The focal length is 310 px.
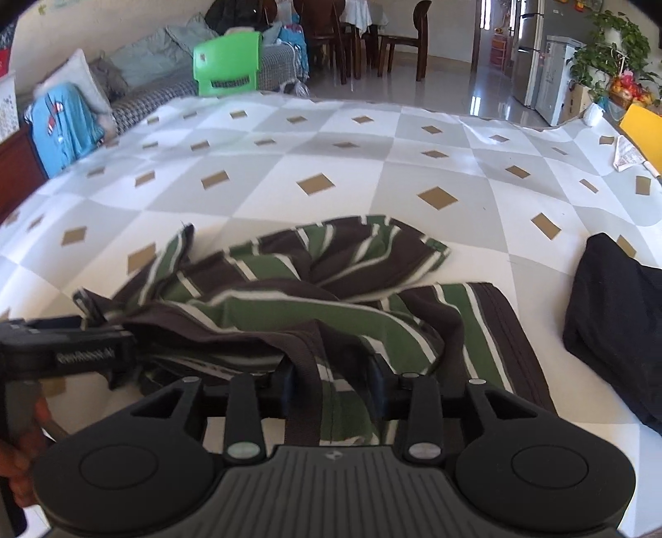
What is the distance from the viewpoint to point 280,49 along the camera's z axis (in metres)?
1.42

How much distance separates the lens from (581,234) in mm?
338

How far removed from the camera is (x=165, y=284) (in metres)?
0.26

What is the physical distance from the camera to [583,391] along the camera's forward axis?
194 mm

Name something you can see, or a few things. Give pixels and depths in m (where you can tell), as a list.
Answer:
- black garment (616, 331)
- worktop (372, 165): 0.445 m

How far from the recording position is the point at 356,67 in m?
2.09

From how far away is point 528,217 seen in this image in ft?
1.17

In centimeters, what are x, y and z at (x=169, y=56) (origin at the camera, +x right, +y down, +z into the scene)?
(-86.1, -121.9, 111.3)

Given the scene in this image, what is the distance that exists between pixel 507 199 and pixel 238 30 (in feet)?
6.35

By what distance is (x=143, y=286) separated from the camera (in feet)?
0.84

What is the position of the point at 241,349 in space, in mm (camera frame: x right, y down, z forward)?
(-46, 31, 149)

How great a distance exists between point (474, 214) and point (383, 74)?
275.5 centimetres

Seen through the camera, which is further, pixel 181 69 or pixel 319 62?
pixel 319 62

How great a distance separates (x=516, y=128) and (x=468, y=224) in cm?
56.9

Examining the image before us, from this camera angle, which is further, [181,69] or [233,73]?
[181,69]

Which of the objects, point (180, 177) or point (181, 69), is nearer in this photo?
point (180, 177)

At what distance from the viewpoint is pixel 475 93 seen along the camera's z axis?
213.6 cm

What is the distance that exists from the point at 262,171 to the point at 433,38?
4432 mm
